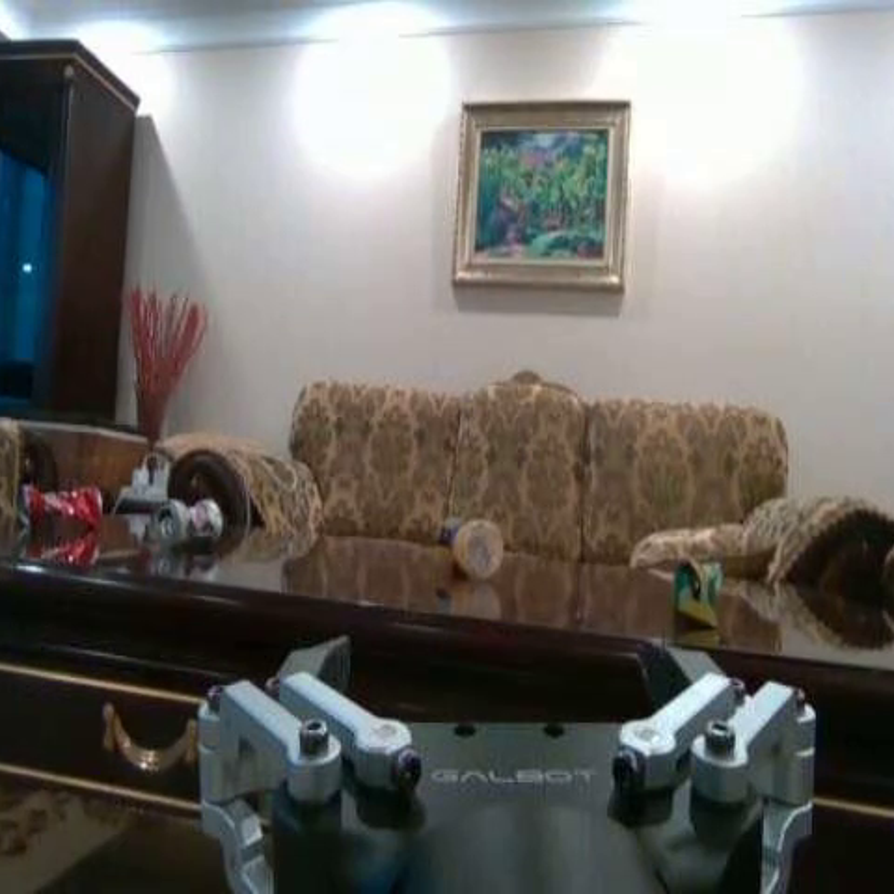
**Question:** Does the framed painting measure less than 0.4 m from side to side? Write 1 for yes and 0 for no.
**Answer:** 0

